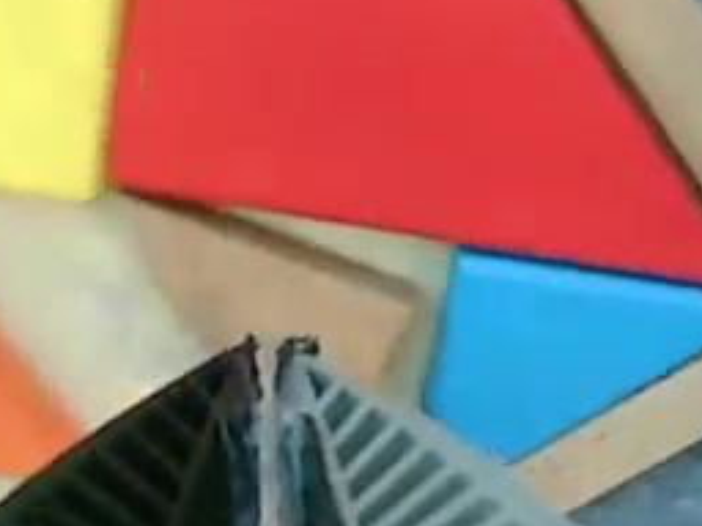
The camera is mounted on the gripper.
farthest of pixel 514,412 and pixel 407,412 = pixel 514,412
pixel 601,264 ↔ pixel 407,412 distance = 3.2 cm
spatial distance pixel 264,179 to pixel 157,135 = 1.2 cm
